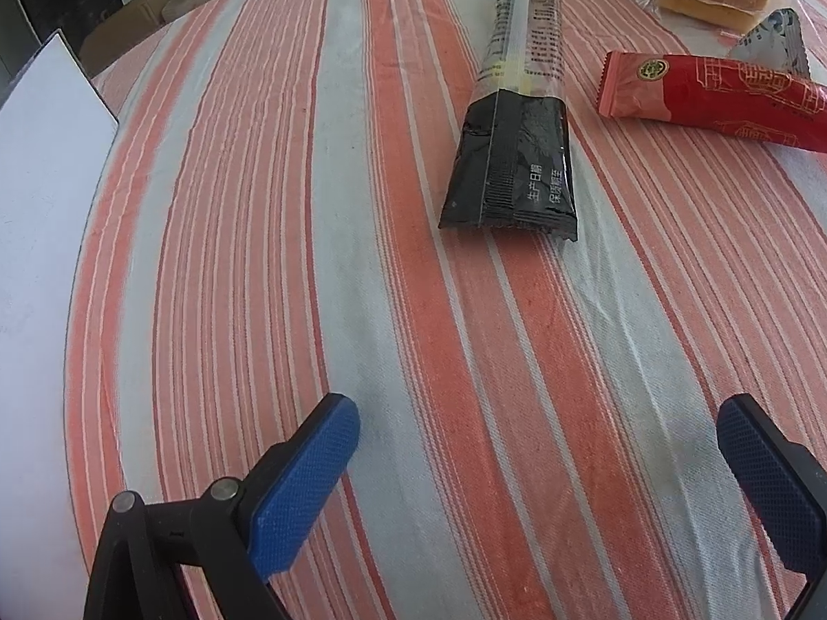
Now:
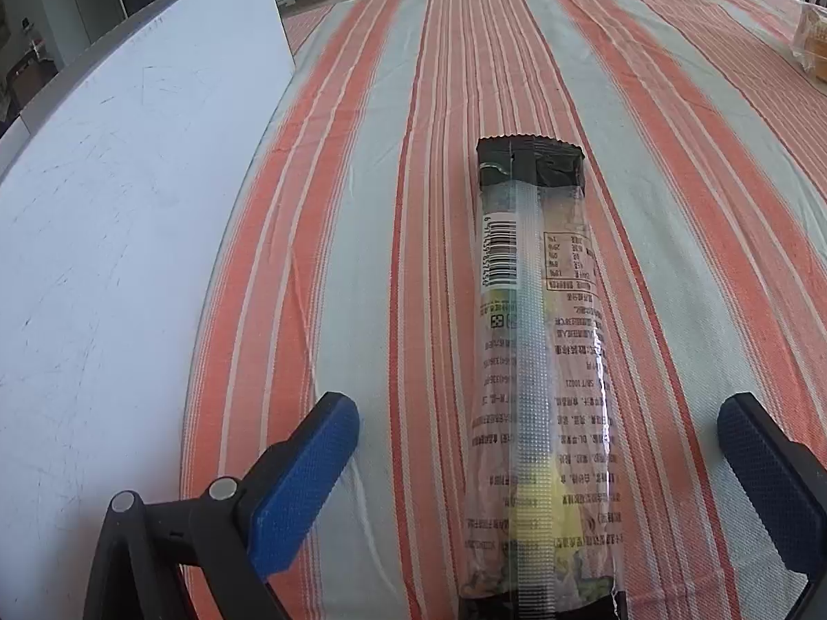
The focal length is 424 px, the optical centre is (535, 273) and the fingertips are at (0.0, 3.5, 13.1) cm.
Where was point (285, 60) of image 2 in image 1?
[101, 126]
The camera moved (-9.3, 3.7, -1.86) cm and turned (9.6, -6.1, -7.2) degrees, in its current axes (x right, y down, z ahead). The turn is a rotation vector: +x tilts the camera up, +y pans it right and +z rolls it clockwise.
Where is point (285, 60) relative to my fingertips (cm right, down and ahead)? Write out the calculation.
Same point in image 1: (101, 126)
Lens distortion: too large to triangulate
Depth by eye ≈ 22.4 cm
Right of the camera ≈ -17.0 cm
Down from the camera ≈ -14.5 cm
From the fingertips = (right, down, depth) − fingertips = (-17.0, -14.5, 22.4) − (0.0, 3.5, 13.1) = (-17.0, -18.0, 9.3) cm
Between the fingers? no
